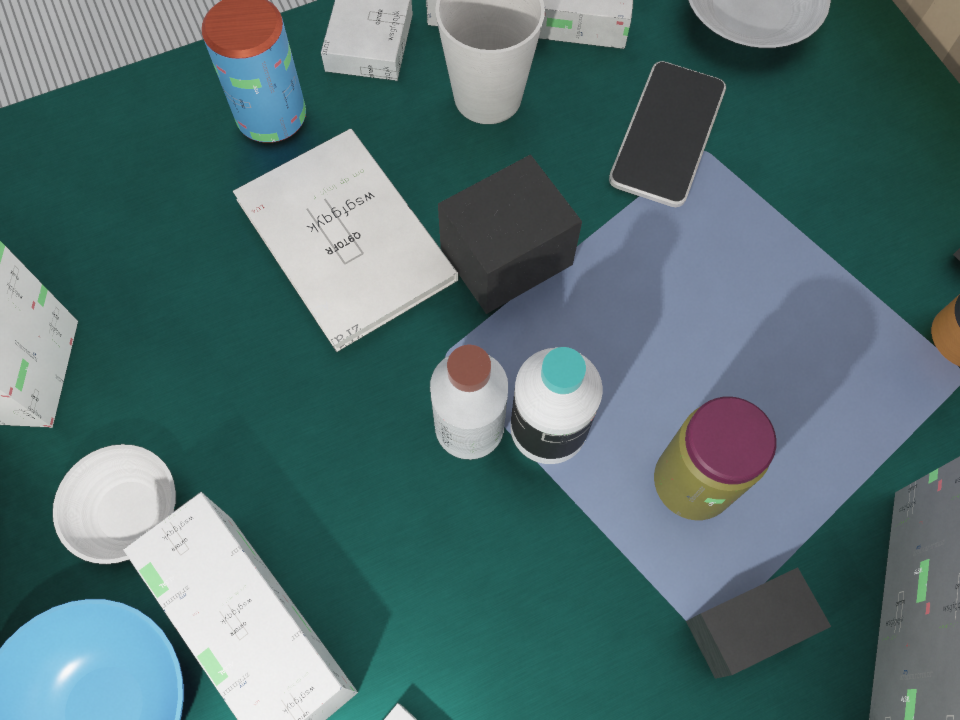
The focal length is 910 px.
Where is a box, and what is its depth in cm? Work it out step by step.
Location: (508, 233)
Endpoints: (452, 264), (565, 200)
Size in the image = sqrt((565 - 452)^2 + (264 - 200)^2) = 130 px
True size ≈ 11.1 cm
Distance from the camera = focal length * true size / size in the image = 910 * 11.1 / 130 = 77.7 cm
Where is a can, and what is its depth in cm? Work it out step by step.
Location: (255, 68)
Endpoints: (220, 80), (291, 57)
Size in the image = sqrt((291 - 220)^2 + (80 - 57)^2) = 75 px
True size ≈ 6.3 cm
Distance from the camera = focal length * true size / size in the image = 910 * 6.3 / 75 = 76.4 cm
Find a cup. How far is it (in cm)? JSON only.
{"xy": [489, 72], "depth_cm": 76.8}
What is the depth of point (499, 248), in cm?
71.5
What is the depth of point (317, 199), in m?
0.801
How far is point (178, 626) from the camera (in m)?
0.593
